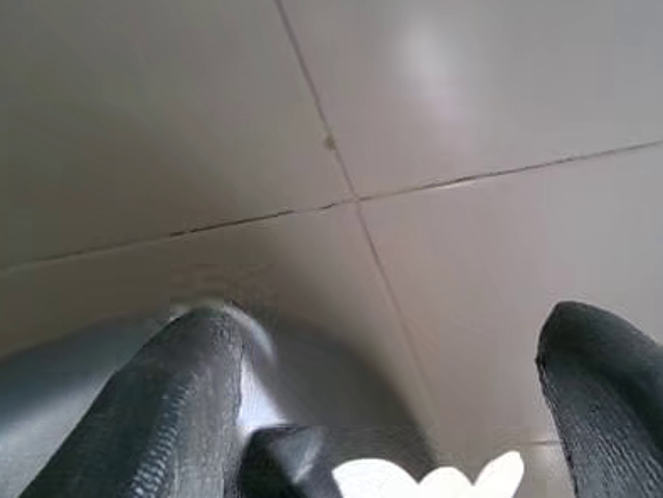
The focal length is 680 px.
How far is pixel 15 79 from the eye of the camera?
12.08 inches

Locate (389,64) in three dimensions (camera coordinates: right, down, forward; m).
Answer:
(0.023, -0.073, 0.274)

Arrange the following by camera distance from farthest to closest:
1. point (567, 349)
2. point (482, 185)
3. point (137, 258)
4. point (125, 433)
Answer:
1. point (137, 258)
2. point (482, 185)
3. point (567, 349)
4. point (125, 433)

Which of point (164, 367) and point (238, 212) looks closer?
point (164, 367)

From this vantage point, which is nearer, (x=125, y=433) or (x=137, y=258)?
(x=125, y=433)

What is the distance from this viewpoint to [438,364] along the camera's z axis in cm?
40.7

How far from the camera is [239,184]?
0.331 m

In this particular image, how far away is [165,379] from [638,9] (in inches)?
9.12

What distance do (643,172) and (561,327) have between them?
224 millimetres

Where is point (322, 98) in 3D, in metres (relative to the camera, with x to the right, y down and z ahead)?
(-0.004, -0.063, 0.291)

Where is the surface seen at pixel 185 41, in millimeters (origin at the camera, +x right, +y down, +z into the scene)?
(-59, -84, 280)

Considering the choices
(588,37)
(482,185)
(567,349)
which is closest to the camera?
(567,349)

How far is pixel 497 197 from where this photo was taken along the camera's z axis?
314 mm

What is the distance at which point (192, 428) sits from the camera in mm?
72

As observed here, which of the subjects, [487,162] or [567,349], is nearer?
[567,349]

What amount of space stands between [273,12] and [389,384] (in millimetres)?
244

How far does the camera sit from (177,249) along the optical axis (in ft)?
1.202

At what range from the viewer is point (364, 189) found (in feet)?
1.061

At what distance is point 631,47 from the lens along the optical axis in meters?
0.253

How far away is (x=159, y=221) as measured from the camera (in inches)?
14.00

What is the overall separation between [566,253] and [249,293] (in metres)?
0.170

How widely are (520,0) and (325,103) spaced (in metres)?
0.087

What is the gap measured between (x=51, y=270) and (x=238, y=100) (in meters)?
0.173
